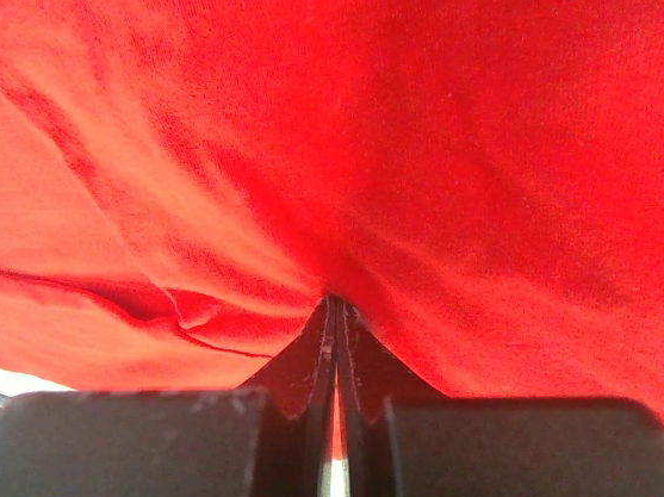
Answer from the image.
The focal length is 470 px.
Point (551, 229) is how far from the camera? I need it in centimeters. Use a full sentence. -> In this image, the depth of point (551, 229) is roughly 9.8 centimeters.
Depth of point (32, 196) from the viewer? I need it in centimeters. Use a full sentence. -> Point (32, 196) appears at a camera distance of 16.9 centimeters.
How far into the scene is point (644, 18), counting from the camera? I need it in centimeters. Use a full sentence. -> Point (644, 18) appears at a camera distance of 6.7 centimeters.
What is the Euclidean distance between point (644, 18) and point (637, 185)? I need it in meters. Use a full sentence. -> Measured in 3D, the distance from point (644, 18) to point (637, 185) is 0.030 meters.
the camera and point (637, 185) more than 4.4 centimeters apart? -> Yes.
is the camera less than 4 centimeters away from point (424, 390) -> No.
